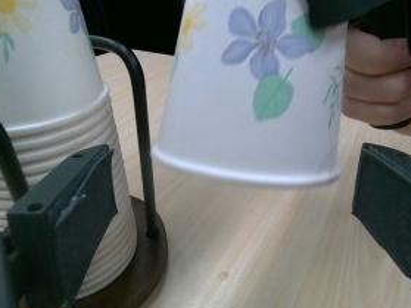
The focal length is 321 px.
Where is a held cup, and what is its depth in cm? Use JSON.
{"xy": [260, 90], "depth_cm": 9.2}
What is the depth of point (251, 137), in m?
0.09
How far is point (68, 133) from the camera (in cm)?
12.7
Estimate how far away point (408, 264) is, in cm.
7.6
